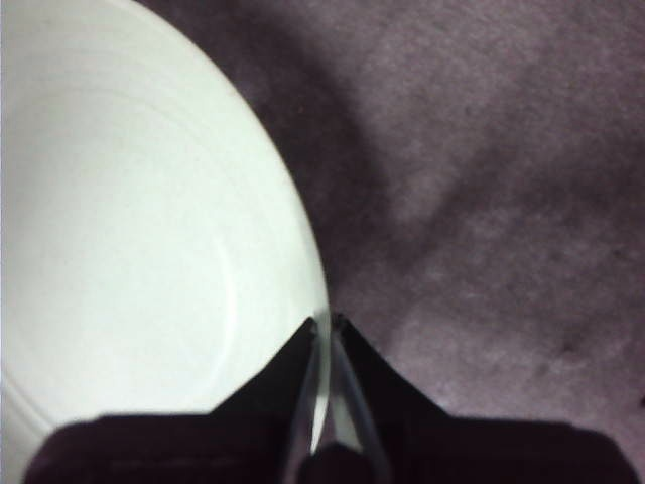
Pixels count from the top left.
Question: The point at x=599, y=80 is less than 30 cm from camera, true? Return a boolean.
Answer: True

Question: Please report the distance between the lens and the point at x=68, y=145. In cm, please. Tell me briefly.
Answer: The distance between the lens and the point at x=68, y=145 is 15.7 cm.

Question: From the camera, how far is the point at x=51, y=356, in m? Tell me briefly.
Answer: The range from the camera to the point at x=51, y=356 is 0.180 m.

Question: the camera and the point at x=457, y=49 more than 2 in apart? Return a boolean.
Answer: True

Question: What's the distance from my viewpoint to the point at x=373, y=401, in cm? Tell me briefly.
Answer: From where the picture was taken, the point at x=373, y=401 is about 8.6 cm away.

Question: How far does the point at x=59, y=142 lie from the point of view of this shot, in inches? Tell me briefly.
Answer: The camera sees the point at x=59, y=142 at a depth of 6.2 in.

